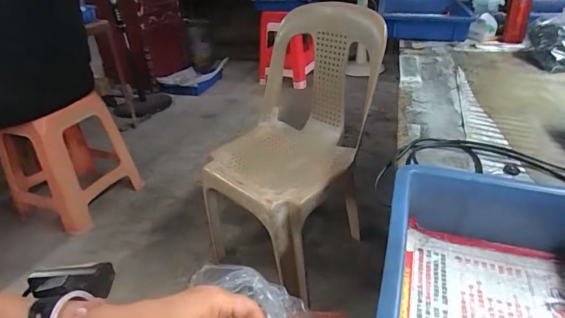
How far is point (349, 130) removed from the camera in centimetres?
203.6

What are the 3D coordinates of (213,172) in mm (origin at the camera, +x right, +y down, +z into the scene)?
(-187, 35, 1018)

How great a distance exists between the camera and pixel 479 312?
0.320 metres

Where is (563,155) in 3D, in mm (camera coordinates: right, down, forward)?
(421, -5, 537)

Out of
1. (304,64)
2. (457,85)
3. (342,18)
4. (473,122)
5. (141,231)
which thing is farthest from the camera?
(304,64)

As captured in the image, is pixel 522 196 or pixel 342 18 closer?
pixel 522 196

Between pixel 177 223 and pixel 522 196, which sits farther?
pixel 177 223

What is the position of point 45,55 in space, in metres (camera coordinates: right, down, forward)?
(-0.897, -0.397, 1.392)

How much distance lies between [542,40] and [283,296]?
89.0cm

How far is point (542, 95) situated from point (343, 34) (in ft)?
1.679

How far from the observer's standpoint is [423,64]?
3.019 feet

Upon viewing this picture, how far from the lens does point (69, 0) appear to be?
4.444 feet

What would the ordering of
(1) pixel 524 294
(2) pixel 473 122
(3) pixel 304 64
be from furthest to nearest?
(3) pixel 304 64
(2) pixel 473 122
(1) pixel 524 294

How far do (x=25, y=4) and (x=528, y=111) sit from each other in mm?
1585

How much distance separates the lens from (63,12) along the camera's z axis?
1361 millimetres

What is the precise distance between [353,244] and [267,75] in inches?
65.42

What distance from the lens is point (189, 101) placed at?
8.596 ft

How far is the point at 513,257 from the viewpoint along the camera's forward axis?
366 millimetres

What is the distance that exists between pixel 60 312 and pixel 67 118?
1.276 m

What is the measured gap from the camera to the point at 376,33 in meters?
1.015

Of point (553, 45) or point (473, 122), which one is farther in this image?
point (553, 45)

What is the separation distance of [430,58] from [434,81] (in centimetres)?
17.9

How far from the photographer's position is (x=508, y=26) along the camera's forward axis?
1.037m
